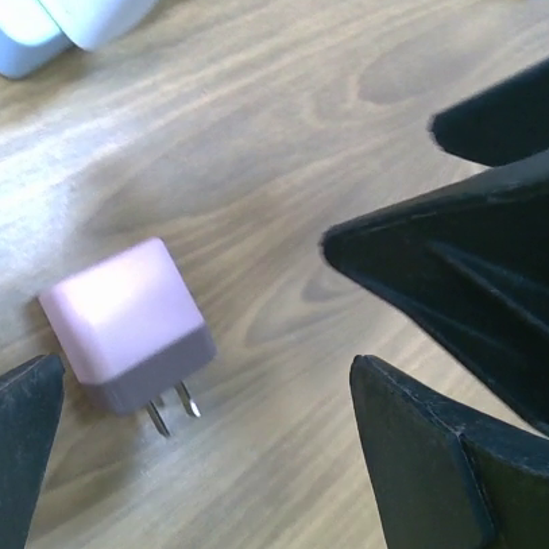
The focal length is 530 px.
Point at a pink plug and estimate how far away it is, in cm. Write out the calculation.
Position in the image: (130, 327)
Opposite edges: (77, 377), (202, 315)
Apparent span = sqrt((202 - 77)^2 + (377 - 315)^2) = 140 px
Actual span: about 4.3 cm
Distance = focal length * actual span / apparent span = 530 * 4.3 / 140 = 16.3 cm
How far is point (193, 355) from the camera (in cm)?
17.1
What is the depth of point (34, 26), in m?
0.148
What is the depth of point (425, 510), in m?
0.099
